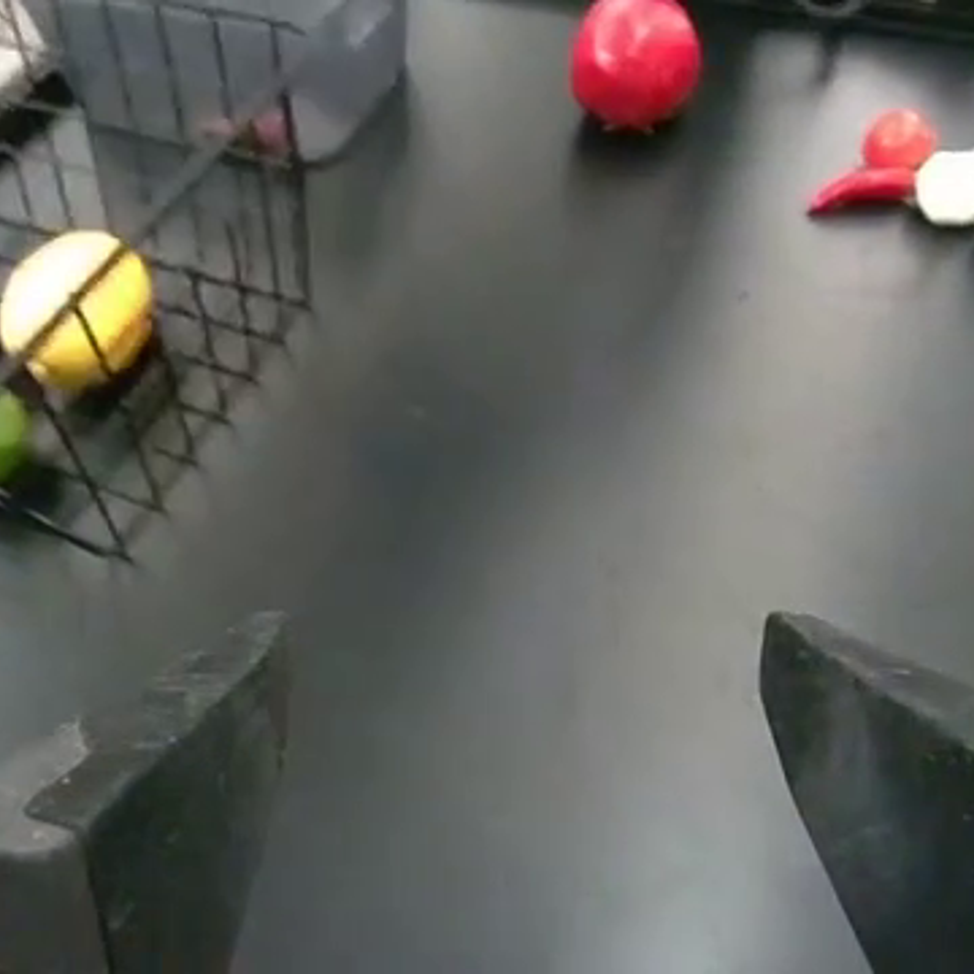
With the gripper at the image centre, which of its sides is more likely to bump the red chili located at x=867, y=185, left or right?
Answer: right
Want the red chili located at x=867, y=185 farther from the image centre? Push it from which side, right or left?
Answer: left
Cropping in from just one edge, from which edge, top or bottom, would the yellow lemon-shaped fruit located at x=68, y=361 survive longer than the red chili located at x=867, y=185?
Answer: top
On a centred gripper, which side is a bumper pad against the yellow lemon-shaped fruit located at x=68, y=361 least needed, right or left?
Answer: right
If a crop mistakenly cut the yellow lemon-shaped fruit located at x=68, y=361 out of the photo, which half was removed, right or left?
Answer: left
